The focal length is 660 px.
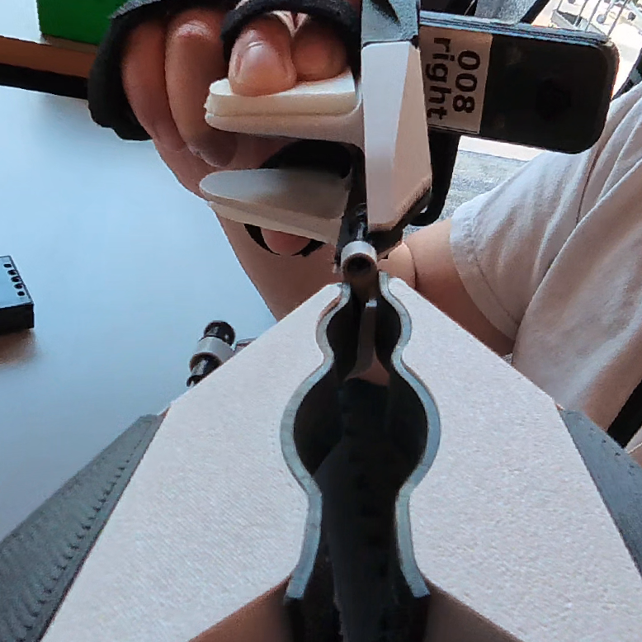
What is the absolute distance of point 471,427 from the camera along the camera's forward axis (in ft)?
0.30

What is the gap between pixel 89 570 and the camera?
74 millimetres

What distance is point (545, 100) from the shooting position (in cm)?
26.1

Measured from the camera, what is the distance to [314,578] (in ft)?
0.24

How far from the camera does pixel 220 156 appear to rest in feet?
0.75

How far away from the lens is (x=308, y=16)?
19.0cm

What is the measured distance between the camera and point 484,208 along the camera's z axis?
16.81 inches

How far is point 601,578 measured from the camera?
0.07m
